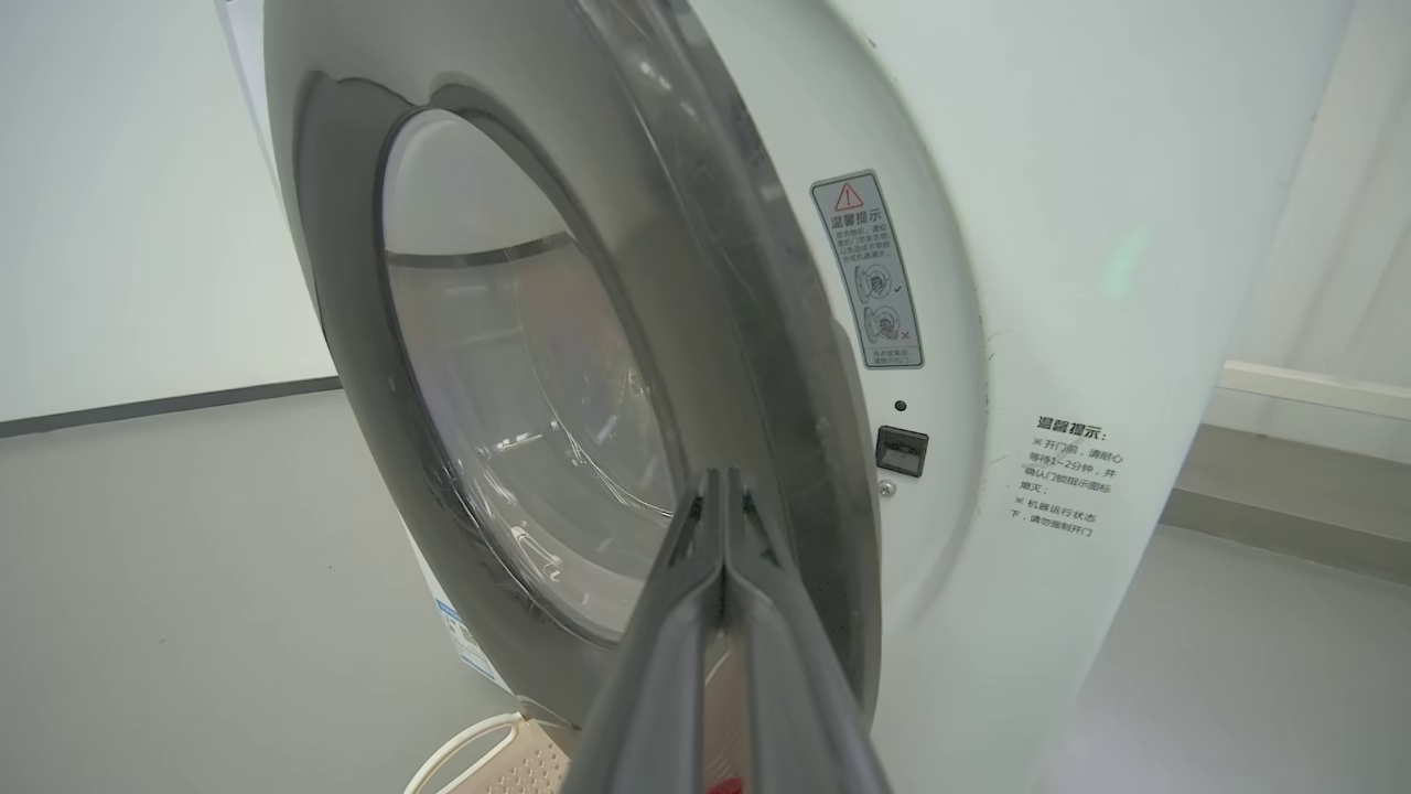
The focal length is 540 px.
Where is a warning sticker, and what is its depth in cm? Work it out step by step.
Position in the image: (850, 202)
Edges: (841, 177), (900, 366)
Span in pixels = √((900 - 841)² + (366 - 177)²) = 198 px
True span ≈ 8.2 cm
Distance from the camera = focal length · true span / span in pixels = 540 · 8.2 / 198 = 22.4 cm
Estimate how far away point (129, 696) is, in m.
0.644
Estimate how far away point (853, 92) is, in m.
0.194
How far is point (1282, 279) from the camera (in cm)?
74.7
